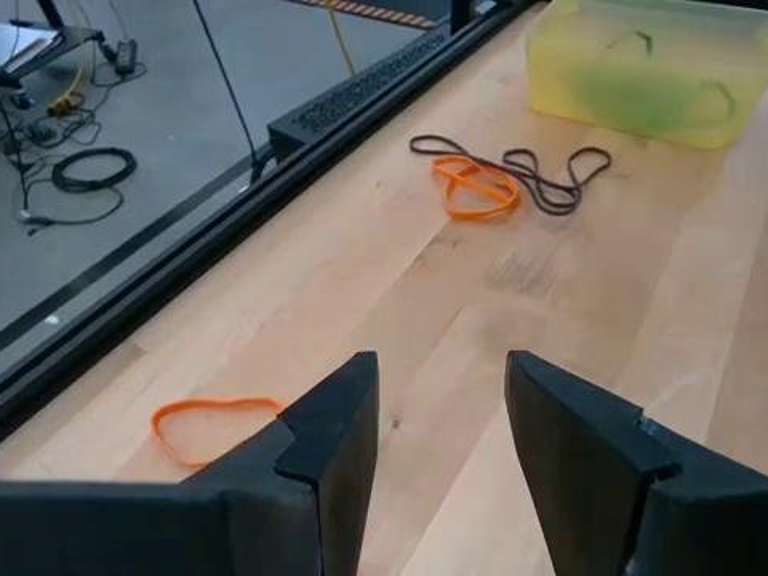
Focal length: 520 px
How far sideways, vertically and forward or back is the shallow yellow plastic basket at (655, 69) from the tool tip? From the current fingertip position, the shallow yellow plastic basket is reached by moving 0.188 m right, 0.082 m up and 0.333 m forward.
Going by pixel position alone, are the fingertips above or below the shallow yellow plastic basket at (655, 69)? In the frame, the fingertips are below the shallow yellow plastic basket at (655, 69).
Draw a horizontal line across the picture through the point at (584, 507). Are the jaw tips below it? No.
